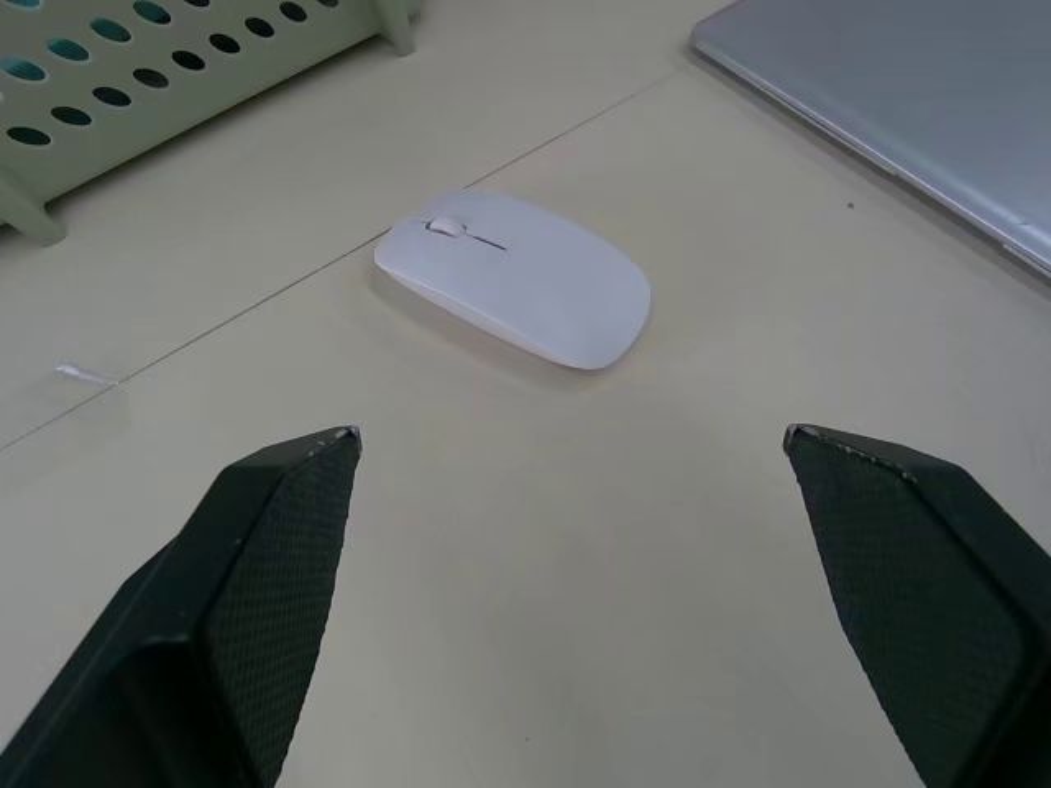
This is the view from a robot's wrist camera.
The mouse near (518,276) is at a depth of 26 centimeters.
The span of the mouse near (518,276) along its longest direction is 11 centimeters.
